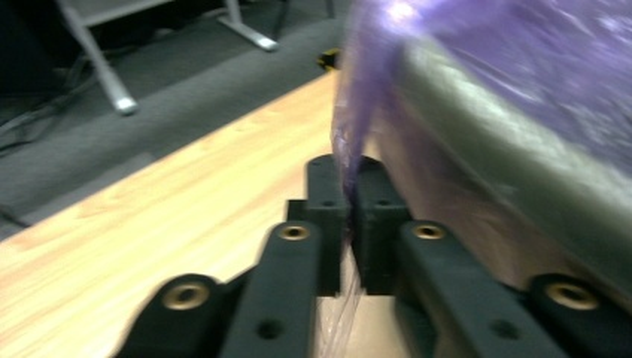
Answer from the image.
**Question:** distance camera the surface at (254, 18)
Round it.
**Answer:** Approx. 195 centimeters.

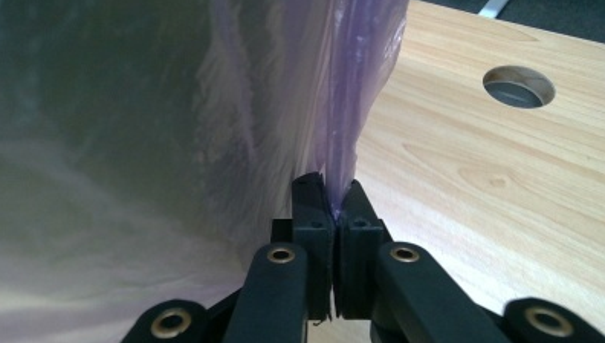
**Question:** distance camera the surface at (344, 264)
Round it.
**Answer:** Approx. 8 centimeters.

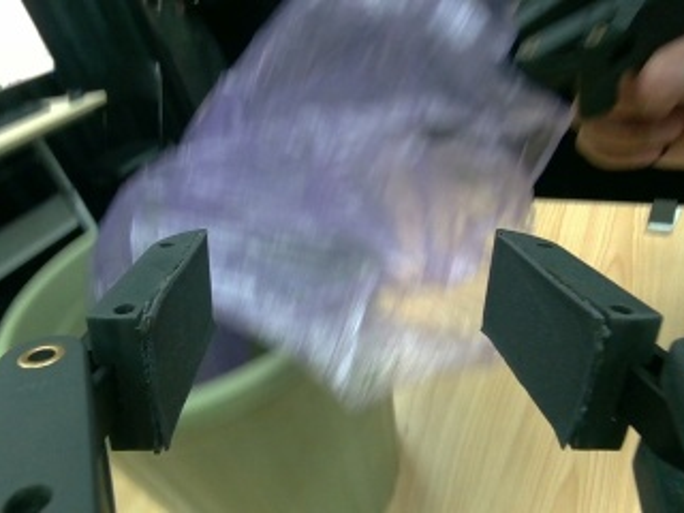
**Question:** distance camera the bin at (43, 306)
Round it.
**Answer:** Approx. 26 centimeters.

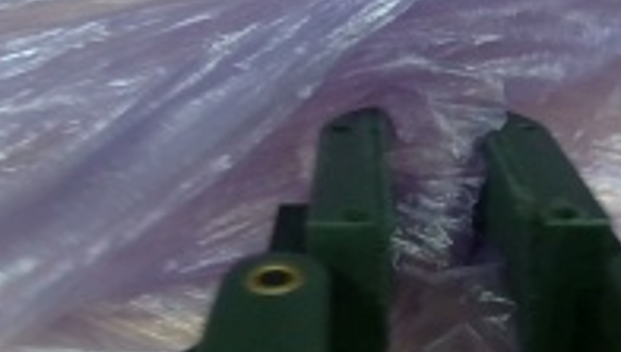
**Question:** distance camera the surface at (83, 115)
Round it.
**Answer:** Approx. 11 centimeters.

